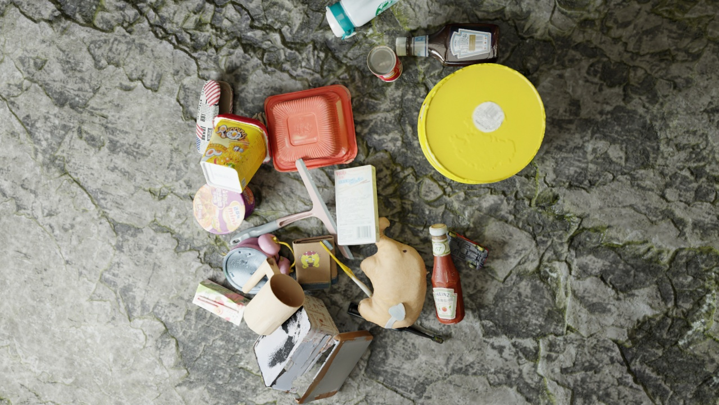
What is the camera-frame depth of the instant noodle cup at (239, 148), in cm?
101.9
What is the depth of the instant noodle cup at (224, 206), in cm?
109.0
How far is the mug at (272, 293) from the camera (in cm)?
104.8
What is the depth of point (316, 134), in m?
1.009
